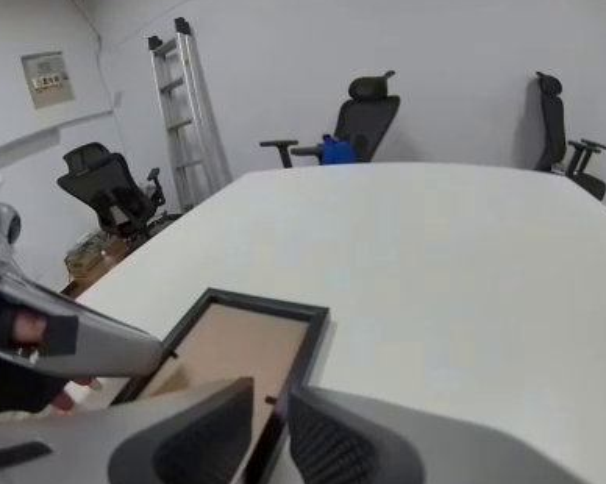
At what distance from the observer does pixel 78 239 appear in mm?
1690

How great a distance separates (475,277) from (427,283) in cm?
5.0

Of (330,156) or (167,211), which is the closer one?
(330,156)

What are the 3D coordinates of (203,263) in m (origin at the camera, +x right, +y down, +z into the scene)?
(-0.123, 0.025, 0.275)

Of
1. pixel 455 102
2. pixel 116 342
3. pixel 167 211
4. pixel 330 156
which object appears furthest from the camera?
pixel 167 211

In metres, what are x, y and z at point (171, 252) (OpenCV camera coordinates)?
(-0.192, 0.013, 0.311)

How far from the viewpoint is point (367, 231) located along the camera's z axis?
0.286 m

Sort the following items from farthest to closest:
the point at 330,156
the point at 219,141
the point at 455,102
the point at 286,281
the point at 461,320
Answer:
the point at 219,141
the point at 455,102
the point at 330,156
the point at 286,281
the point at 461,320

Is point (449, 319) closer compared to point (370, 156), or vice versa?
point (449, 319)

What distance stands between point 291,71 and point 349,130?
83.1 centimetres

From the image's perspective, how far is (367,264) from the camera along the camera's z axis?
231mm

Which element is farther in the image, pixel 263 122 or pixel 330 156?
pixel 263 122

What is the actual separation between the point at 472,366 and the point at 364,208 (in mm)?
249

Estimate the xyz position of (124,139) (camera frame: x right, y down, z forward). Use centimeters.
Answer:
(-194.4, -119.6, 209.9)

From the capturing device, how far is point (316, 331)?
157 millimetres

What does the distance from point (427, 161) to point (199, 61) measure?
7.048 feet

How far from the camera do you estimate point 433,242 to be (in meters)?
0.249

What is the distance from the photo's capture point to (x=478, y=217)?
28.2 cm

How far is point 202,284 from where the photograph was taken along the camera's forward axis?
237 mm

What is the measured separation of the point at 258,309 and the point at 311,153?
914 millimetres

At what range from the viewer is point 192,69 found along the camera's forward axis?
1650 millimetres

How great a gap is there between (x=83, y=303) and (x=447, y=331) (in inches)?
15.92

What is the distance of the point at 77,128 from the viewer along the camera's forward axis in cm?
160.4
